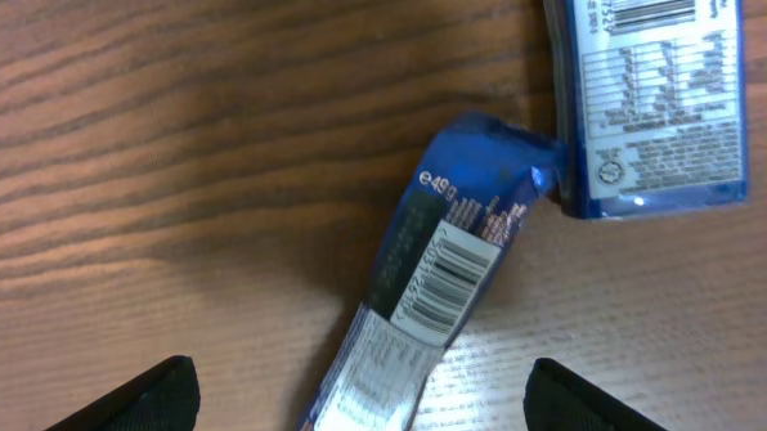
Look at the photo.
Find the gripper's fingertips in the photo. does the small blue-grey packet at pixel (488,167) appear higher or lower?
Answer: Higher.
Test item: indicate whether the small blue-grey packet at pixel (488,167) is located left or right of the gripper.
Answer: right
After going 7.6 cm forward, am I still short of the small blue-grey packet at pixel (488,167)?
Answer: No.
